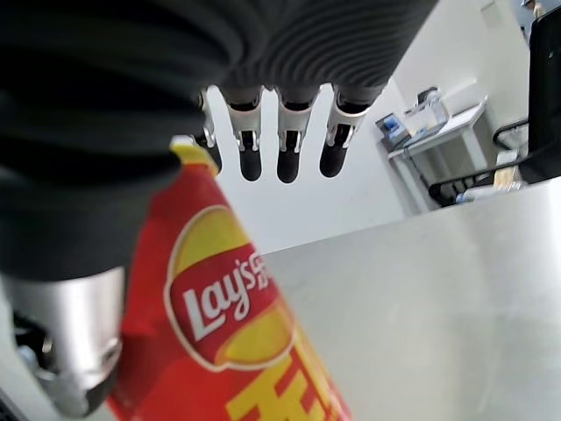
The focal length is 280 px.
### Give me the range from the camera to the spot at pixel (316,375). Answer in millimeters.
100

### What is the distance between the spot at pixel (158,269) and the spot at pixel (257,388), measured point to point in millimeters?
48

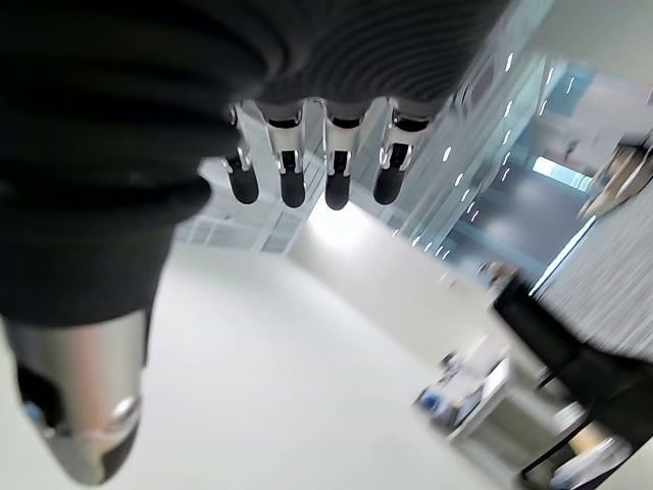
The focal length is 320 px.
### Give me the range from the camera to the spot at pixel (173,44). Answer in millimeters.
47

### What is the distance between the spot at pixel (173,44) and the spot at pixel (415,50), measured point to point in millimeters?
51

